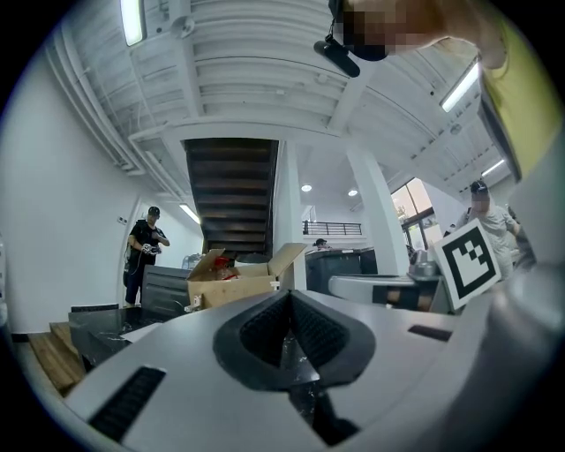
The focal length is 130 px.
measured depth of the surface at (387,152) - 1.84 m.
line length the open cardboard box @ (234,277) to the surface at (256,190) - 1.65 m.
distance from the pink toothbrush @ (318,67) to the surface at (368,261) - Pink toothbrush not found.
